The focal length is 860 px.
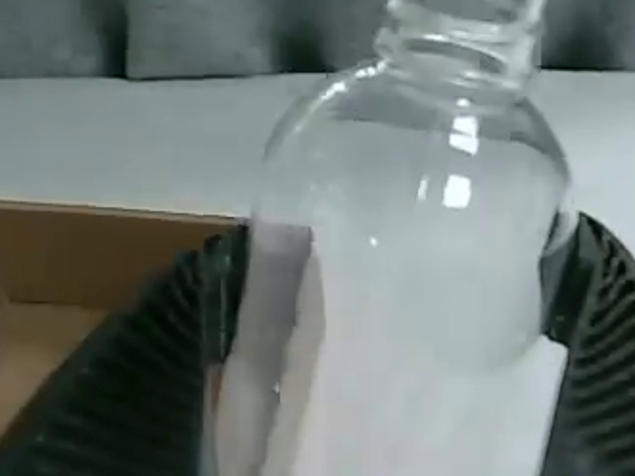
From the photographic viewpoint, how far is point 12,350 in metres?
0.33

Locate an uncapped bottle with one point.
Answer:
(415, 158)

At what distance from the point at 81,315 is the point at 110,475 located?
258 mm

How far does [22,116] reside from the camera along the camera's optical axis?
0.44 metres

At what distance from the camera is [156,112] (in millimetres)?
442

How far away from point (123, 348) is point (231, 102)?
347 mm

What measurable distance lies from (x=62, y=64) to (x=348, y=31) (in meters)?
0.14

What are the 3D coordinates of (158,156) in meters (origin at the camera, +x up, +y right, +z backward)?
(0.039, -0.075, -0.419)

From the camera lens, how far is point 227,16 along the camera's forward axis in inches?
15.41

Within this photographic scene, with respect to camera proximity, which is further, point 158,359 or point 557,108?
point 557,108

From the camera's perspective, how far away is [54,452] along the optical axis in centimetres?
9.2

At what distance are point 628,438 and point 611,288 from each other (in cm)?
2.9

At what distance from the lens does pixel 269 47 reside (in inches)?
16.09

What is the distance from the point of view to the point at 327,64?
41.5 cm

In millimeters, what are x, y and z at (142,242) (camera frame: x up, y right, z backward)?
(-1, -58, -298)

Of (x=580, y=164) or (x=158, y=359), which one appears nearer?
(x=158, y=359)

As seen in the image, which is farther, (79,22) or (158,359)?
(79,22)

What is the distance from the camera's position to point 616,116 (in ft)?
1.34
